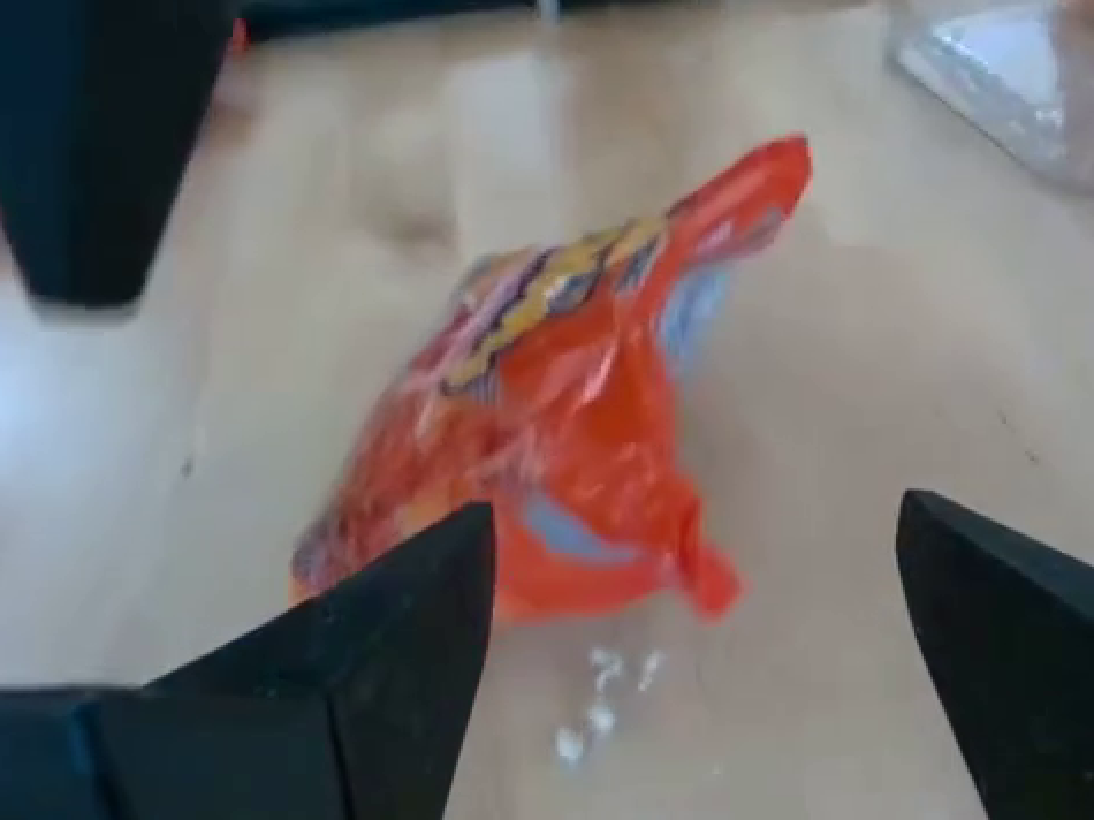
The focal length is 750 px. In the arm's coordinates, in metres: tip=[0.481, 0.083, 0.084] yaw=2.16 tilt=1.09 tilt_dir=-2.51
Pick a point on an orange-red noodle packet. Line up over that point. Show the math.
Orange-red noodle packet: pixel (597, 484)
Where the gripper would land: (694, 743)
Gap right in the image ≈ -0.015 m
Gap up in the image ≈ 0.024 m
Image right, in the arm's axes = (cos(yaw), sin(yaw)) = (cos(2.16), sin(2.16)) = (-0.556, 0.831)
Image up, in the arm's axes = (-sin(yaw), cos(yaw)) = (-0.831, -0.556)
Move = gap right · image right + gap up · image up = -0.015 · (-0.556, 0.831) + 0.024 · (-0.831, -0.556) = (-0.012, -0.026) m
Goal = tip + move = (0.481, 0.083) + (-0.012, -0.026) = (0.469, 0.057) m
Distance to move = √((-0.012)² + (-0.026)²) = 0.029 m
Lined up before moving (within 0.02 m)? 0.029 ≥ 0.02, so no
